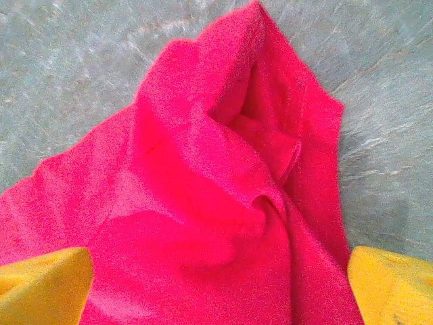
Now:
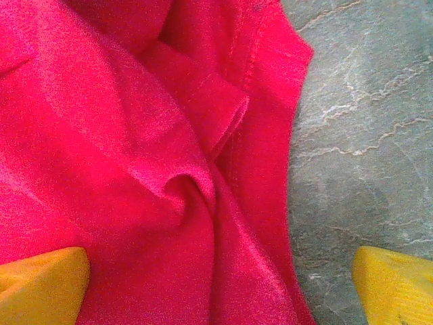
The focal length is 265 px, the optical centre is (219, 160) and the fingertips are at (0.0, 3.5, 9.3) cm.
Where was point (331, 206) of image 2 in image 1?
[378, 216]
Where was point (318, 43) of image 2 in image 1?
[349, 98]
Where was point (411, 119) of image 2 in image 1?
out of view
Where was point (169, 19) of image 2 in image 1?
[245, 101]
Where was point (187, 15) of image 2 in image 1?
[256, 97]
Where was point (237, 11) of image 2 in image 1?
[287, 88]
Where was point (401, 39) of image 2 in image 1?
[413, 86]
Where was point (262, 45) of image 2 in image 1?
[307, 106]
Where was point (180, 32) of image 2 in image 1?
[253, 107]
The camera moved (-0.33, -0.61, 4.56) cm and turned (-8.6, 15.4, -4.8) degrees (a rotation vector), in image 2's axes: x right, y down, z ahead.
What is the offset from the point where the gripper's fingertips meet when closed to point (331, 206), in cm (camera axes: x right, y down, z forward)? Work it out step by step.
In image 1: (378, 216)
Lens distortion: small
Without the rotation = (378, 216) rotated by (8.6, -15.4, 4.8) degrees = (288, 180)
Shift in x = 288 - 331 = -43 px
Pixels from centre = 288 - 219 = 69 px
Depth = (focal length * move right - pixels from centre * move ahead) / shift = (265 * (-0.33) - 69 * 4.56) / (-43) = (-87.45 - 314.64) / (-43) = -402.09 / (-43) = 9.4 cm
Right of the camera = (x - centre x) * depth / focal length = (331 - 219) * 9.4 / 265 = 4.0 cm
Down from the camera = (y - centre y) * depth / focal length = (206 - 160) * 9.4 / 265 = 1.6 cm
From the fingertips = (right, down, depth) - fingertips = (4.0, 1.6, 9.4) - (0.0, 3.5, 9.3) = (4.0, -1.9, 0.1) cm
Between the fingers? maybe
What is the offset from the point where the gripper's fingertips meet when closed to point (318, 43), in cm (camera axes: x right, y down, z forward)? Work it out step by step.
In image 1: (349, 98)
Lens distortion: small
Without the rotation = (349, 98) rotated by (8.6, -15.4, 4.8) degrees = (279, 70)
Shift in x = 279 - 318 = -39 px
Pixels from centre = 279 - 219 = 60 px
Depth = (focal length * move right - pixels from centre * move ahead) / shift = (265 * (-0.33) - 60 * 4.56) / (-39) = (-87.45 - 273.6) / (-39) = -361.05 / (-39) = 9.3 cm
Right of the camera = (x - centre x) * depth / focal length = (318 - 219) * 9.3 / 265 = 3.5 cm
Down from the camera = (y - centre y) * depth / focal length = (43 - 160) * 9.3 / 265 = -4.1 cm
From the fingertips = (right, down, depth) - fingertips = (3.5, -4.1, 9.3) - (0.0, 3.5, 9.3) = (3.5, -7.6, 0.0) cm
Between the fingers? no
